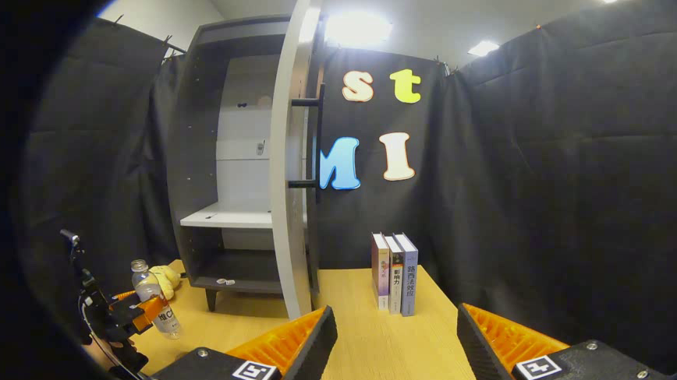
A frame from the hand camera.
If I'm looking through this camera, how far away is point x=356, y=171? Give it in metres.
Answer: 1.303 m
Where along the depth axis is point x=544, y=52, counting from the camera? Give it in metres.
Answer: 0.576 m
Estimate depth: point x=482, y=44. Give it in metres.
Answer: 2.277 m
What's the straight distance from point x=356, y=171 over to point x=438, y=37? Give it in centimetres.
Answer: 259.2 cm
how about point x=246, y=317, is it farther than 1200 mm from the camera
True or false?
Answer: False
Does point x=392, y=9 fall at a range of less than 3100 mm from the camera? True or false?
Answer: True
